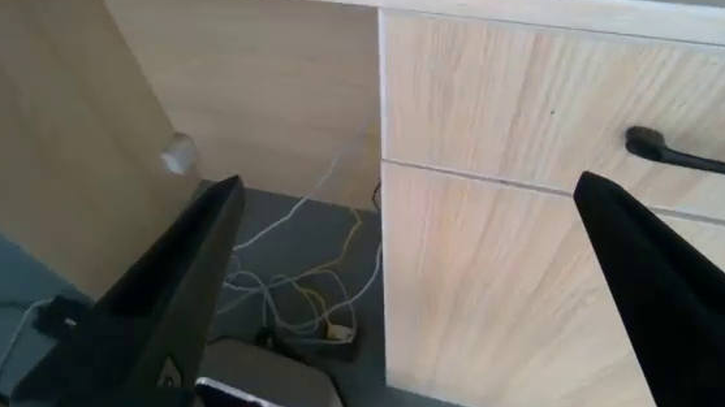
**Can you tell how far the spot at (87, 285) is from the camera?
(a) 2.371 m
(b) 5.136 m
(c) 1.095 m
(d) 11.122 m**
c

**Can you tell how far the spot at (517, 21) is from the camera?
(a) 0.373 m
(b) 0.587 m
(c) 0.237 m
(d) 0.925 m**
c

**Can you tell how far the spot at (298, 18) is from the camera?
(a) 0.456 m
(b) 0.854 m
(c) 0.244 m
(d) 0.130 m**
b

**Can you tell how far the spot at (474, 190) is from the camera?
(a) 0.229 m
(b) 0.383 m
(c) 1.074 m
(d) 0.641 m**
b

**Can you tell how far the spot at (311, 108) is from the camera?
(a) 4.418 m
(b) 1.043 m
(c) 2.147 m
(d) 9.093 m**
b

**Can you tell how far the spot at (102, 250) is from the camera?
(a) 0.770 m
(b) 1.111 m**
b

